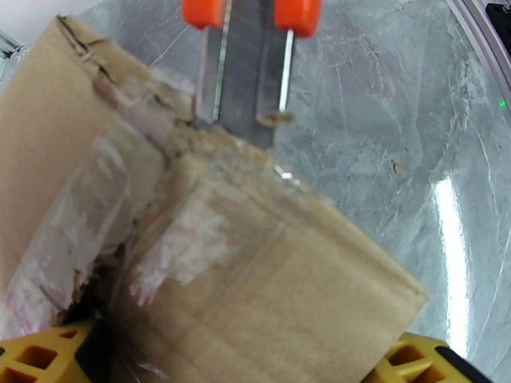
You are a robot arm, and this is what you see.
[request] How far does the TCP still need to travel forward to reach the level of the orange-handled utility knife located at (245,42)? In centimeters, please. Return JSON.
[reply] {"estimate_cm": 0.9}
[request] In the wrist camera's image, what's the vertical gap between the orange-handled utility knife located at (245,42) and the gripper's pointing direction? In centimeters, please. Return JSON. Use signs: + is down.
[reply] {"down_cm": -8.2}
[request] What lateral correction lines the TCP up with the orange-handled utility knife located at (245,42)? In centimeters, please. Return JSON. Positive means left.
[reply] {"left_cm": -0.3}
